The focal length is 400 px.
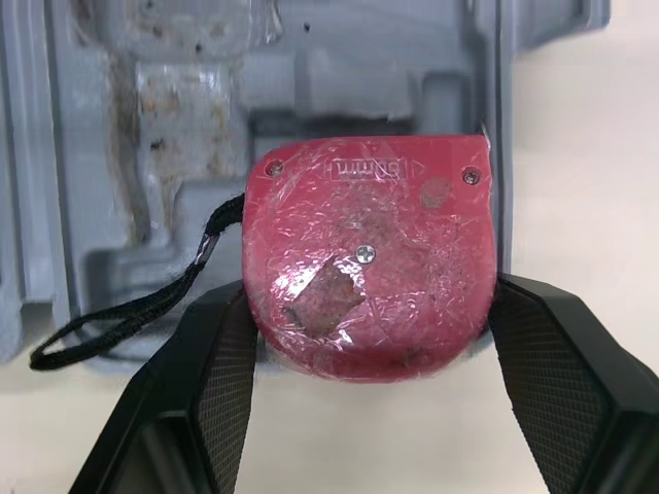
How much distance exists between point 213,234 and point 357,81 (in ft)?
0.20

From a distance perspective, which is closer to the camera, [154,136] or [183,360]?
[183,360]

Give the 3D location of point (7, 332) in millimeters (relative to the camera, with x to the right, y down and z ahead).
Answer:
(-88, 24, 107)

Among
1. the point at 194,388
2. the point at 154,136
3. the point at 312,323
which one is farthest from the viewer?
the point at 154,136

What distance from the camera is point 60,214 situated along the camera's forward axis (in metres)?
0.11

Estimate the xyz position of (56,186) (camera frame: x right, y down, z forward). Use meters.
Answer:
(-0.076, -0.016, 0.108)

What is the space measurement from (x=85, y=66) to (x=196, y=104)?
3.1 centimetres

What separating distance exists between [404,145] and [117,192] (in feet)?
0.26

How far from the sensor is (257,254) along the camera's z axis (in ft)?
0.30

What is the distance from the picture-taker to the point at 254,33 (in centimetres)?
11.4

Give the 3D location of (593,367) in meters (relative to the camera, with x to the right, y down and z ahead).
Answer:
(0.040, 0.019, 0.063)

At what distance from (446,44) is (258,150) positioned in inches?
2.43

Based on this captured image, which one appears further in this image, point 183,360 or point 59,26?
point 59,26

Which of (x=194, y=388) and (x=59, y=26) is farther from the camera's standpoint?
(x=59, y=26)

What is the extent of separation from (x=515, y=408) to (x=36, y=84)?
0.14 meters

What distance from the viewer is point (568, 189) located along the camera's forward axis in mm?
131

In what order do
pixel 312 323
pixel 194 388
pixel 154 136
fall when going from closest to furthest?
pixel 194 388 → pixel 312 323 → pixel 154 136

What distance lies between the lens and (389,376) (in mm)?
88

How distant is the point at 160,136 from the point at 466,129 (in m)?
0.09

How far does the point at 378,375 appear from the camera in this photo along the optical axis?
0.09 metres

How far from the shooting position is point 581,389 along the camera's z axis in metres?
0.06

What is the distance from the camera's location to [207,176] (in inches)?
4.55

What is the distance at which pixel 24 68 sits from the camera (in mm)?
104
